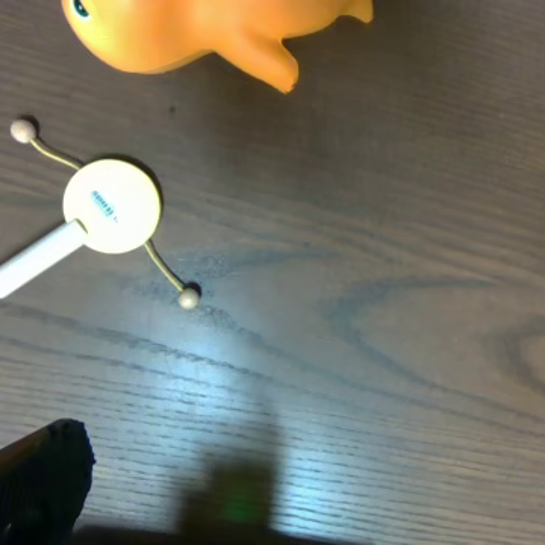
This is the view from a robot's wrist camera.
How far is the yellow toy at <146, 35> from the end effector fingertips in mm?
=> Approximately 191 mm.
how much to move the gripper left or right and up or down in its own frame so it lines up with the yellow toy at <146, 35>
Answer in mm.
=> 72 mm to the left, 71 mm up.
